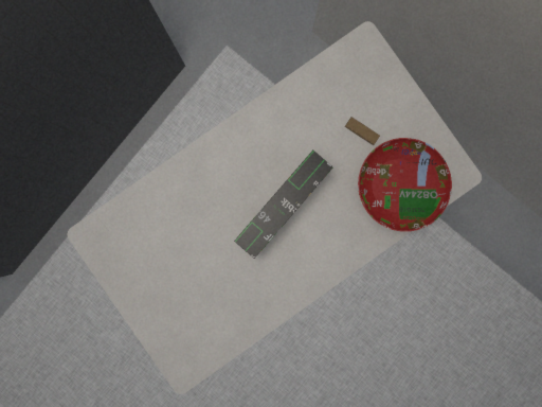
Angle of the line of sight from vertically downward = 1°
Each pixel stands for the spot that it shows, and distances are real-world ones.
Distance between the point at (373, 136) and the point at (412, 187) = 114 mm
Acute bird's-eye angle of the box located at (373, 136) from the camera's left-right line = 34°
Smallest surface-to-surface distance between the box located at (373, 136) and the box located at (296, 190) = 80 mm
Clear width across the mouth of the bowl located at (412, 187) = 155 mm
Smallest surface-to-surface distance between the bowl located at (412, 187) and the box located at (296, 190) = 48 mm
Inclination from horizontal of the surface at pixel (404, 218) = 40°
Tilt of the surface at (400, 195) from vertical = 90°
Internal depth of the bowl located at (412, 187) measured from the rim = 36 mm
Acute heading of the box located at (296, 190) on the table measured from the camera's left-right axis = 49°
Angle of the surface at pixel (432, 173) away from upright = 49°
